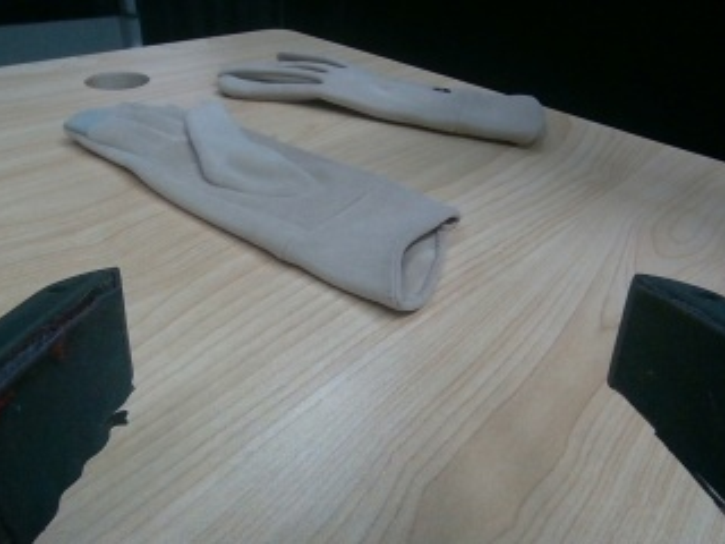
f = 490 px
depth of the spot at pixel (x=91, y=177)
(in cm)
25.6
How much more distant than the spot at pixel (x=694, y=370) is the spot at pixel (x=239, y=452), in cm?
6.2
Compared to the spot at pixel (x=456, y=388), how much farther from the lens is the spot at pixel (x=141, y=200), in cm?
7.3
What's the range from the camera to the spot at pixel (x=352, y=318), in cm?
19.0
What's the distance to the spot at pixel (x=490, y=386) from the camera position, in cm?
17.1
